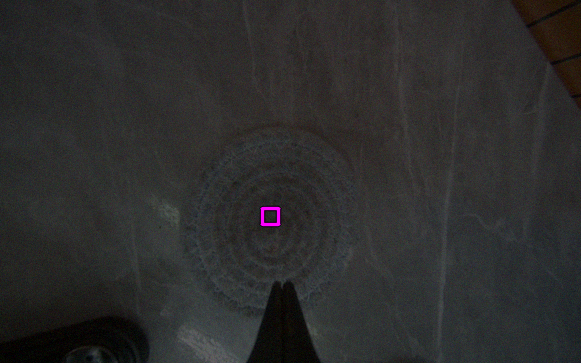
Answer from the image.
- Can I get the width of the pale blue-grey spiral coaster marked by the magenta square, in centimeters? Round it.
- 10 cm
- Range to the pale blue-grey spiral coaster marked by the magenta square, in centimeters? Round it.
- 12 cm
